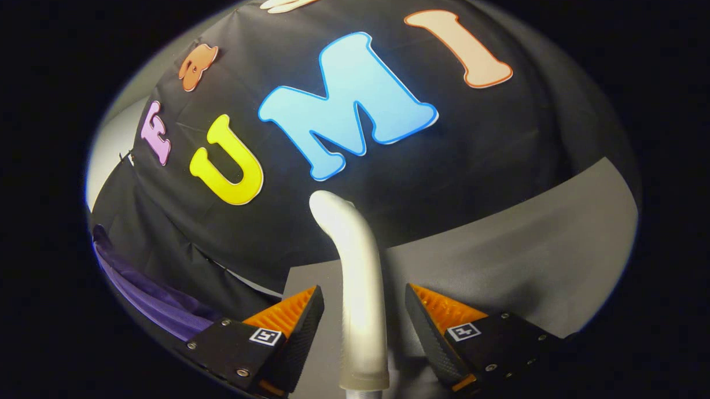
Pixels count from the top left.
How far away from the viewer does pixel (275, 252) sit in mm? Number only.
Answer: 668
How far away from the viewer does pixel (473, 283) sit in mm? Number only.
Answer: 119
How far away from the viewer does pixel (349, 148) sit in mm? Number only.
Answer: 414
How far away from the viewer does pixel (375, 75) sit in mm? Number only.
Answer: 305
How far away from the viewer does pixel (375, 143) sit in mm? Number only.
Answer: 398
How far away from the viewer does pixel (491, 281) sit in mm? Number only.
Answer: 108
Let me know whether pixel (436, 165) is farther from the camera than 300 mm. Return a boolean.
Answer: True
